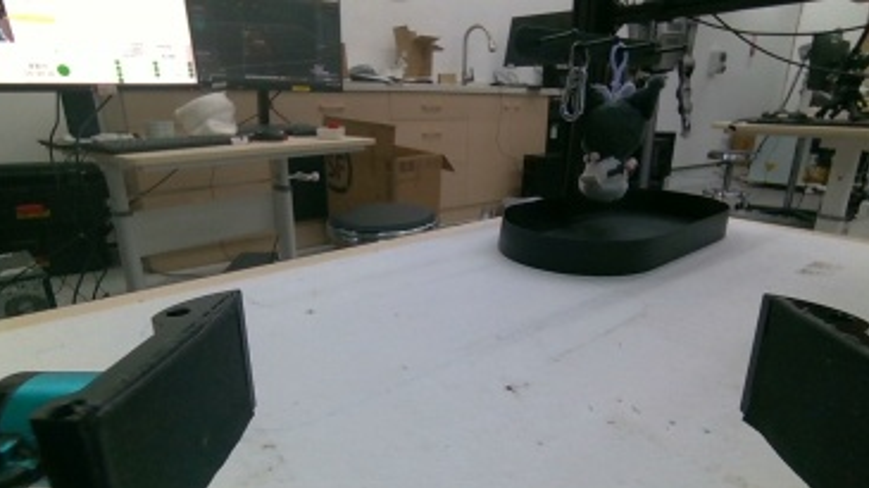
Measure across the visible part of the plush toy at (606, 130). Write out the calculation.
True span ≈ 6.3 cm
Endpoints: (582, 122), (641, 142)
Span in the image = √((641 − 582)² + (142 − 122)²) = 62 px
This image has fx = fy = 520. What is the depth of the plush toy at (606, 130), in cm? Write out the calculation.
Distance = focal length × true span / span in the image = 520 × 6.3 / 62 = 52.8 cm
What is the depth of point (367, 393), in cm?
25.4
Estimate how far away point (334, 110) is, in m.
2.62
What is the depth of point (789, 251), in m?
0.50
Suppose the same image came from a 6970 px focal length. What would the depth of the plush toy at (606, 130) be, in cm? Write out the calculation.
Distance = focal length × true span / span in the image = 6970 × 6.3 / 62 = 708.2 cm
